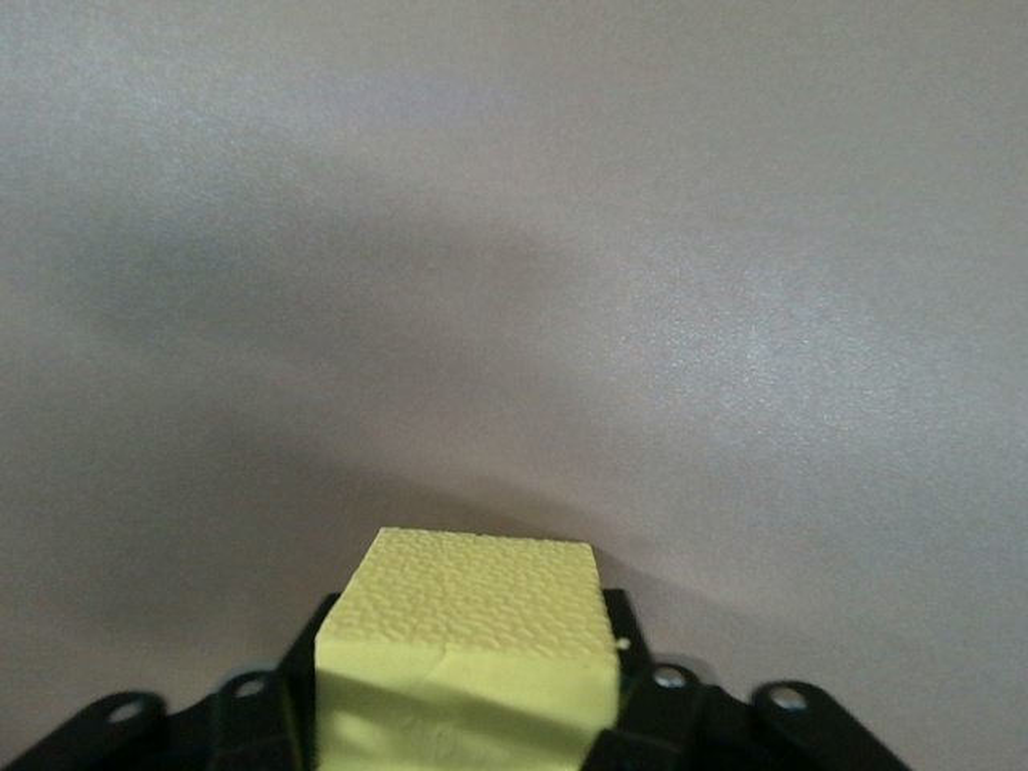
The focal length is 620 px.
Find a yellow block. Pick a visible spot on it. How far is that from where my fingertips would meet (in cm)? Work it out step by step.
Where the fingertips would meet: at (476, 614), depth ≈ 16.4 cm
Yellow block: at (466, 654), depth ≈ 11.7 cm
Forward = object depth - fingertip depth = 11.7 - 16.4 = -4.7 cm
Right of the fingertips ≈ 0.1 cm
Down from the fingertips ≈ -0.9 cm
Distance = sqrt(forward^2 + right^2 + down^2) = sqrt((-4.7)^2 + 0.1^2 + (-0.9)^2) = 4.8 cm
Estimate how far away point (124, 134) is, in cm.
15.9
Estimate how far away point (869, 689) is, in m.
0.180
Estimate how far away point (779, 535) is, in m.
0.173
